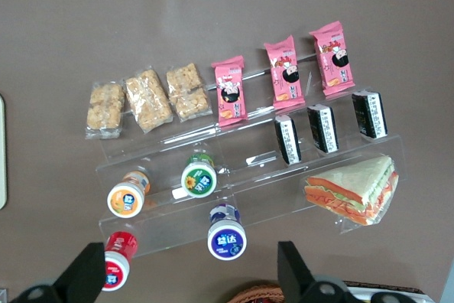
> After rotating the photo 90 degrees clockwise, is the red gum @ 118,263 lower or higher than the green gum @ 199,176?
Higher.
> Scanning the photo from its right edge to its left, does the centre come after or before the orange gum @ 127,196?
Before.
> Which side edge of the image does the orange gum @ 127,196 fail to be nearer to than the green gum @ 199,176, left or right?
Right.
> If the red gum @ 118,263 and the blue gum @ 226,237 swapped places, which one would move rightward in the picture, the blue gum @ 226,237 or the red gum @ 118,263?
The red gum.
